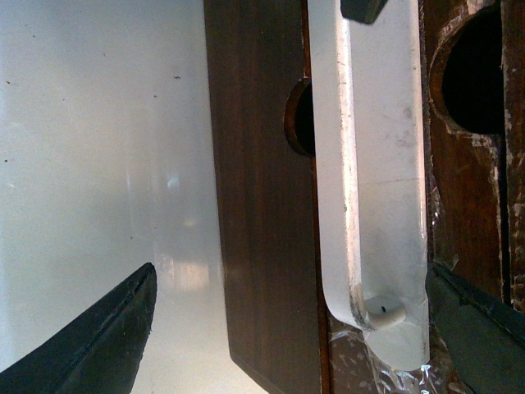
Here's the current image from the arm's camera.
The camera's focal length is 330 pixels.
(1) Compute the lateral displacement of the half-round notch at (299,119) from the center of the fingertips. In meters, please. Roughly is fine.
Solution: 0.01 meters to the right, more or less.
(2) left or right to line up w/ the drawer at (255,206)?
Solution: Left, that's it.
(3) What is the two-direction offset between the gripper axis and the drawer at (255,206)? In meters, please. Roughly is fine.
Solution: The gripper should go 0.01 meters to the left and 0.04 meters down.
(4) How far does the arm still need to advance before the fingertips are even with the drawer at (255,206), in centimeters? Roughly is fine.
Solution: Around 10 centimeters forward.
